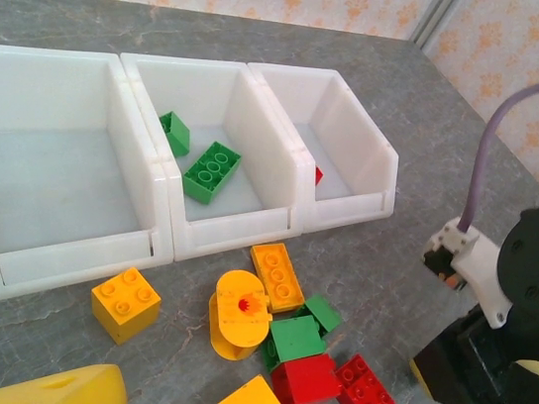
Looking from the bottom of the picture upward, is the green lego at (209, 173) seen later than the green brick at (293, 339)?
Yes

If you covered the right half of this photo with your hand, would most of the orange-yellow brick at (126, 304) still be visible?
Yes

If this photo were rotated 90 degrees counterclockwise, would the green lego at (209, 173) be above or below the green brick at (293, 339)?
Below

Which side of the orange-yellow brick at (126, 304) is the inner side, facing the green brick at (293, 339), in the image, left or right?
Right

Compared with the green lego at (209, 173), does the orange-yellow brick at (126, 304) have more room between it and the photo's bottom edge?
No

